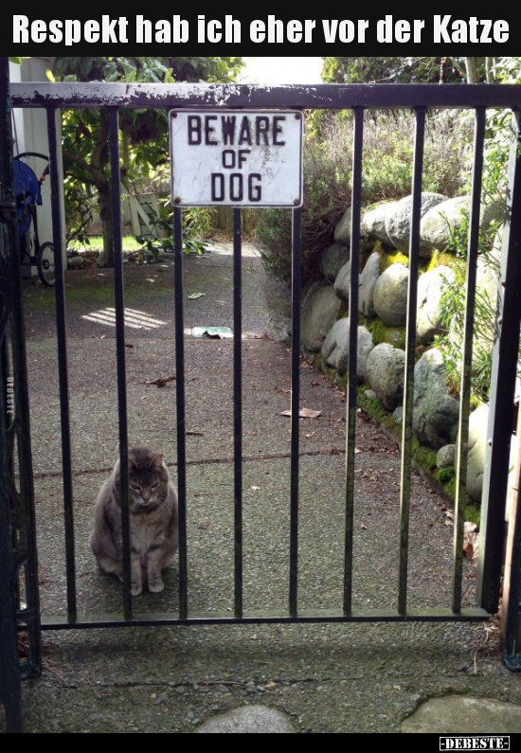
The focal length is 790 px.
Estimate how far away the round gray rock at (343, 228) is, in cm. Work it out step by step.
Edges: (349, 207), (346, 245)
Actual size ≈ 30.9 cm
Apparent size = sqrt((349 - 346)^2 + (245 - 207)^2) = 38 px
Depth = focal length * actual size / apparent size = 790 * 30.9 / 38 = 642.4 cm
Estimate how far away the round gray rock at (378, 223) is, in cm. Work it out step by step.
Edges: (389, 201), (389, 246)
Actual size ≈ 32.5 cm
Apparent size = 246 - 201 = 45 px
Depth = focal length * actual size / apparent size = 790 * 32.5 / 45 = 570.6 cm
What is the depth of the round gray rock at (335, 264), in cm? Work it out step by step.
Edges: (346, 246), (324, 277)
Actual size ≈ 31.6 cm
Apparent size = sqrt((346 - 324)^2 + (277 - 246)^2) = 38 px
Depth = focal length * actual size / apparent size = 790 * 31.6 / 38 = 656.9 cm
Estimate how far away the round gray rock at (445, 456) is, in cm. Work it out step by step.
Edges: (446, 444), (446, 468)
Actual size ≈ 11.7 cm
Apparent size = 468 - 444 = 24 px
Depth = focal length * actual size / apparent size = 790 * 11.7 / 24 = 385.1 cm
